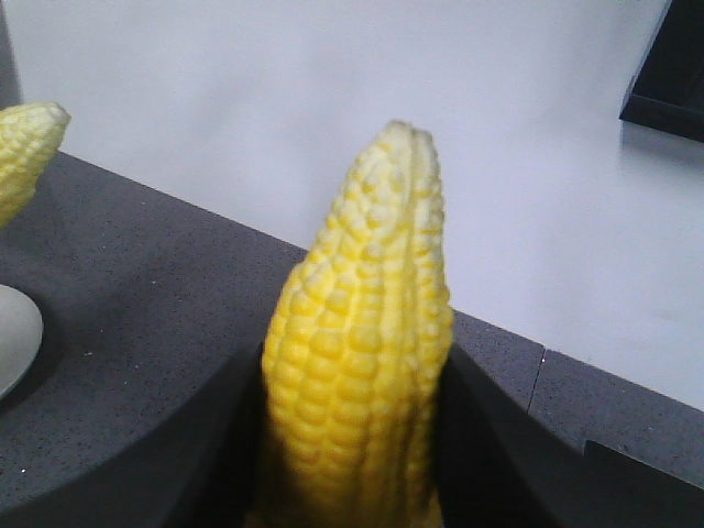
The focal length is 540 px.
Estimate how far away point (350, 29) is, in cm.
55.1
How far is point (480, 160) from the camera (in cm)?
56.2
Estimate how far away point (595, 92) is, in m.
0.483
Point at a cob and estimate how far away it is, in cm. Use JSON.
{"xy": [358, 341], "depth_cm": 9.1}
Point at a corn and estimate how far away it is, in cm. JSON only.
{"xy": [33, 129], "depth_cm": 26.2}
